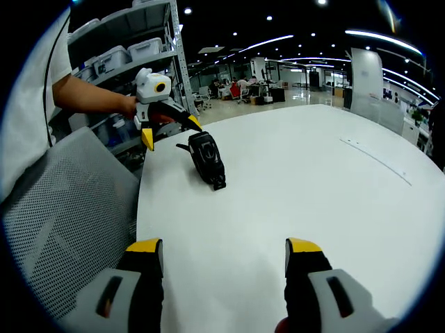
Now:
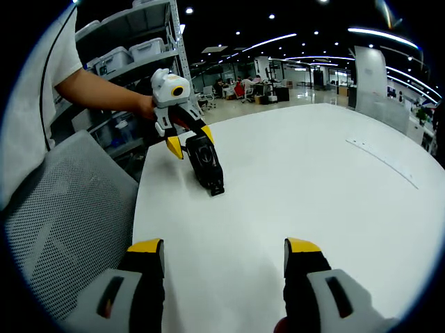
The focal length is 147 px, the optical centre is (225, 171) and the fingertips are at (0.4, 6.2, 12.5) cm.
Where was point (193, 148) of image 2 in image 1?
[196, 145]
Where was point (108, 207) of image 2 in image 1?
[110, 202]
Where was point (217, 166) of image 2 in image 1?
[219, 162]
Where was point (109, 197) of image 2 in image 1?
[111, 193]
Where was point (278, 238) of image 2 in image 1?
[277, 237]
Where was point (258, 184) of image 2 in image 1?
[258, 180]
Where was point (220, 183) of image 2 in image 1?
[222, 179]
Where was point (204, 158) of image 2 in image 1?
[207, 154]
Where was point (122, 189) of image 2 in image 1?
[123, 186]
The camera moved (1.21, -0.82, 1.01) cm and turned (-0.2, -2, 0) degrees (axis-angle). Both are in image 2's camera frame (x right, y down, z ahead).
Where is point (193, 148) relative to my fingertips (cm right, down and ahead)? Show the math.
Match in image 1: (196, 145)
Lens distortion: small
Without the rotation = (196, 145) rotated by (0.2, 2, 0) degrees = (201, 145)
Shift in x = 201 - 193 = 8 px, too small to triangulate
Estimated depth ≈ 23.9 cm
Right of the camera ≈ -5.2 cm
Down from the camera ≈ -3.9 cm
Offset = (right, down, depth) - fingertips = (-5.2, -3.9, 23.9) - (0.4, 6.2, 12.5) = (-5.6, -10.1, 11.4) cm
Would the fingertips close on that exact spot? no
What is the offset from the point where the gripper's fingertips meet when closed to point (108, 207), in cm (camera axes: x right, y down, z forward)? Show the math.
Match in image 1: (110, 202)
Lens distortion: too large to triangulate
Estimated depth ≈ 20.1 cm
Right of the camera ≈ -21.2 cm
Down from the camera ≈ 6.5 cm
Offset = (right, down, depth) - fingertips = (-21.2, 6.5, 20.1) - (0.4, 6.2, 12.5) = (-21.6, 0.3, 7.6) cm
Would the fingertips close on that exact spot? no
